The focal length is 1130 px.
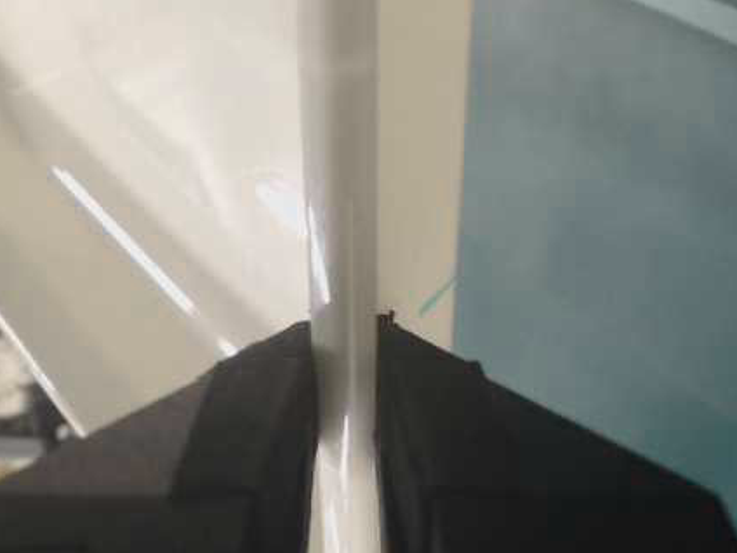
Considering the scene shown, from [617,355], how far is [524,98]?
12.6 centimetres

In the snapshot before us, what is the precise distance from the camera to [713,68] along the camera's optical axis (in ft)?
1.44

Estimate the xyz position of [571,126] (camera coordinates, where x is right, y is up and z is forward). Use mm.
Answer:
(90, 67, 511)

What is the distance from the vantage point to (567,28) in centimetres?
49.9

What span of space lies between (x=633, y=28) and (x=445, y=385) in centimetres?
38.3

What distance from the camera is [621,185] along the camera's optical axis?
1.615ft

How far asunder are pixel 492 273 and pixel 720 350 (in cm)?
14.8

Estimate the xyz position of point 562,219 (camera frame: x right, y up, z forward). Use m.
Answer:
(0.090, 0.026, 0.533)

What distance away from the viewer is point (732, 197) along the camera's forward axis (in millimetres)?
442

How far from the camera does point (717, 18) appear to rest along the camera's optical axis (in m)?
0.43

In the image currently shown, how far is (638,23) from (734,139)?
0.07 meters

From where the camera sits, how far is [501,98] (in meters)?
0.55

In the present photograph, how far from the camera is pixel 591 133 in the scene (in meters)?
0.50

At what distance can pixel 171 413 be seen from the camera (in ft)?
0.35

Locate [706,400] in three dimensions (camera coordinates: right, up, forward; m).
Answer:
(0.142, -0.052, 0.480)

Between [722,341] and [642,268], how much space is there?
0.05 metres

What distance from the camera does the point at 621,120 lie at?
1.583 ft

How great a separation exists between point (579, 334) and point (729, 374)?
0.294 ft
